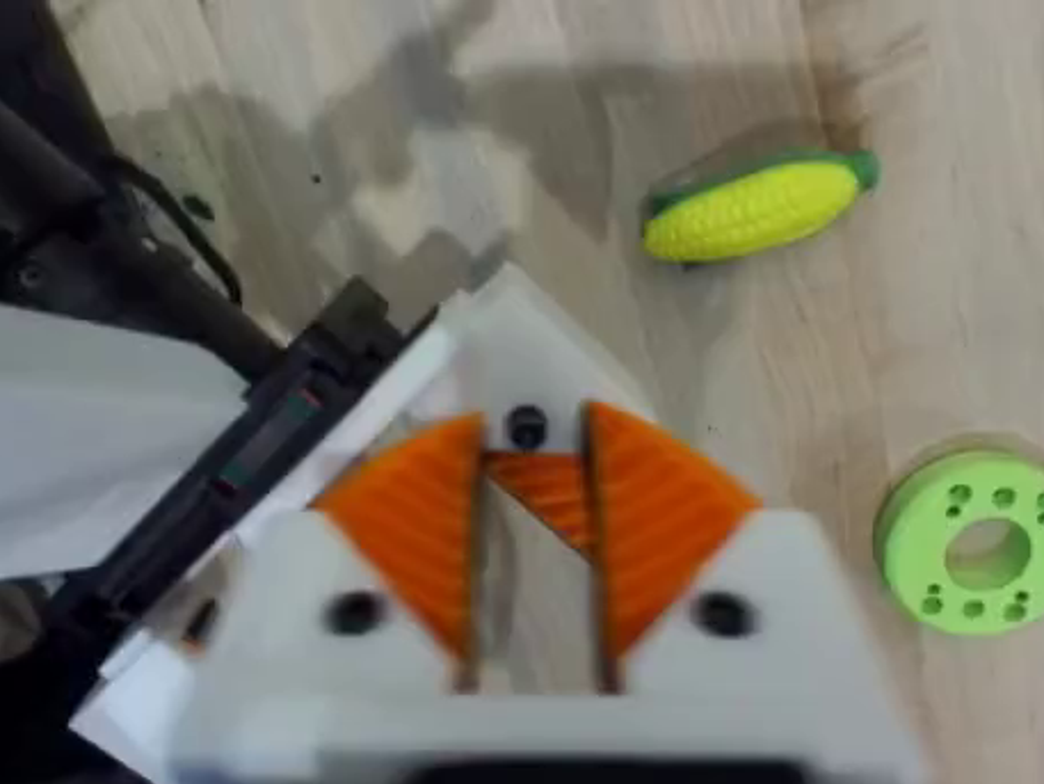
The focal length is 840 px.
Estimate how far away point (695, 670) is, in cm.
11.4
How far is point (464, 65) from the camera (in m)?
0.344
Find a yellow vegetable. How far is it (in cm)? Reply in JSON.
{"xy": [743, 216], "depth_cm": 32.8}
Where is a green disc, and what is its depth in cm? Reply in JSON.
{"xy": [981, 524], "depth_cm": 39.4}
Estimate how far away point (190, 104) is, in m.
0.353
